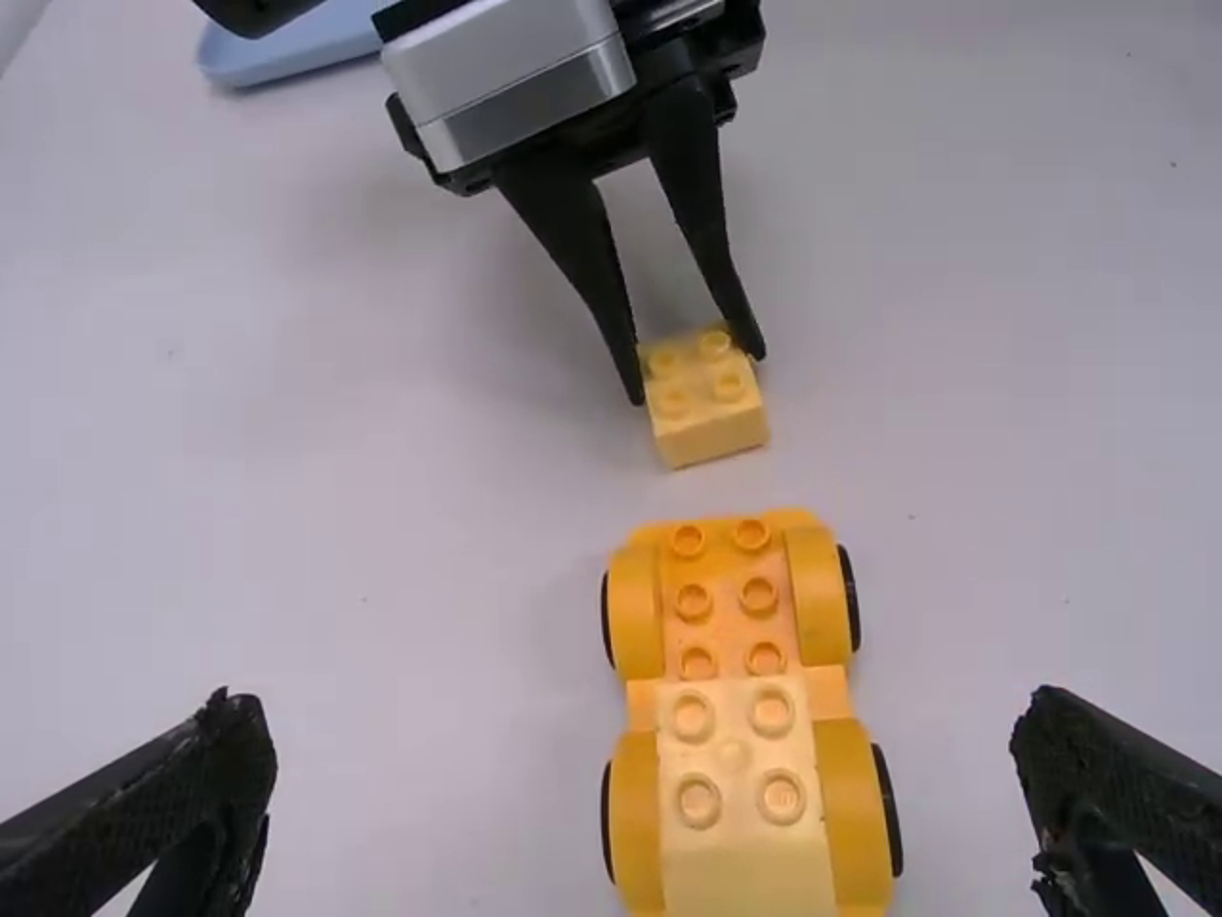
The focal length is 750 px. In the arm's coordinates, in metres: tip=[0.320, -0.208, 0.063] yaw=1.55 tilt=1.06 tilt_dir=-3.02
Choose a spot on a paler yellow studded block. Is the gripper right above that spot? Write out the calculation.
Paler yellow studded block: at (741, 757)
Spot straight below the gripper: (711, 810)
Offset right in the image ≈ 0.007 m
Offset up in the image ≈ 0.010 m
Image right, in the arm's axes = (cos(yaw), sin(yaw)) = (cos(1.55), sin(1.55)) = (0.021, 1.000)
Image up, in the arm's axes = (-sin(yaw), cos(yaw)) = (-1.000, 0.021)
Move = offset right * image right + offset up * image up = 0.007 * (0.021, 1.000) + 0.010 * (-1.000, 0.021) = (-0.010, 0.007) m
Target = tip + move = (0.320, -0.208) + (-0.010, 0.007) = (0.310, -0.201) m
Length of the move = sqrt((-0.010)^2 + 0.007^2) = 0.012 m
Lined up (within 0.02 m)? 0.012 < 0.02, so yes
